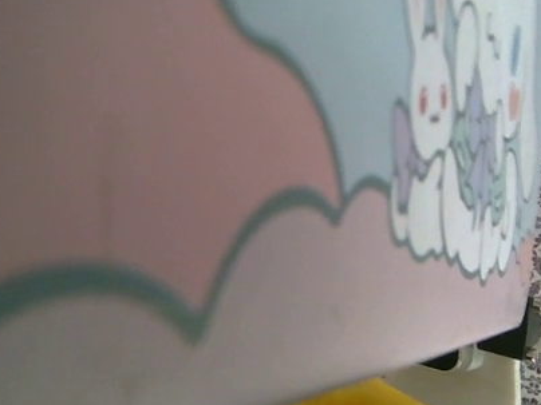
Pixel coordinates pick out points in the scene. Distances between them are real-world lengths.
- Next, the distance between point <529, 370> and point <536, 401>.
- 3.4 cm
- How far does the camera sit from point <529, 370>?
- 61.3 cm
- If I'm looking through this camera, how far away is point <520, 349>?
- 19.4 cm
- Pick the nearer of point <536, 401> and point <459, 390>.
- point <459, 390>
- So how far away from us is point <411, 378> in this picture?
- 21.5 cm
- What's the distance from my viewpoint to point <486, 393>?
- 20.2 cm
